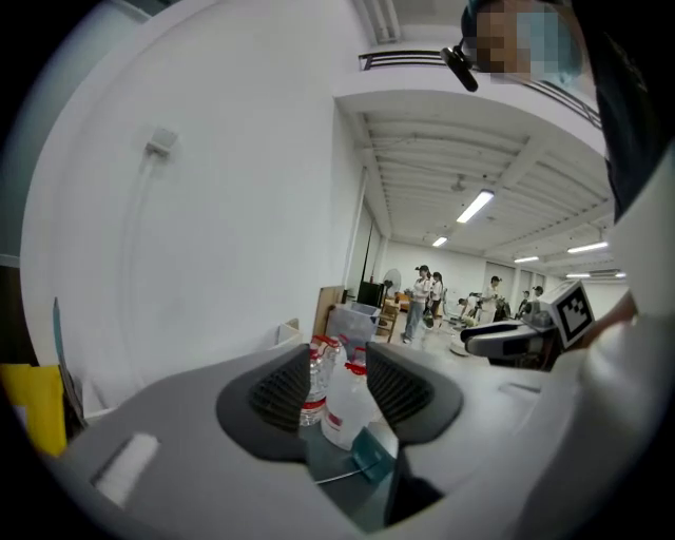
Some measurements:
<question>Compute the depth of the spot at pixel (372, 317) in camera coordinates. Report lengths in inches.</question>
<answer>61.7 in</answer>
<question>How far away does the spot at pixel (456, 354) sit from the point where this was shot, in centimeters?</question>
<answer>257.9 cm</answer>
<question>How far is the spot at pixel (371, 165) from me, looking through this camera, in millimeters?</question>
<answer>2274 mm</answer>
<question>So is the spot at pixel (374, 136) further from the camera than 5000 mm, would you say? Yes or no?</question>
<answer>no</answer>
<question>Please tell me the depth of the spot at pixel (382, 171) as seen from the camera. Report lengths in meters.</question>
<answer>2.669 m</answer>
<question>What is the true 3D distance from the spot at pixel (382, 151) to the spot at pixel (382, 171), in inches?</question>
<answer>22.0 in</answer>
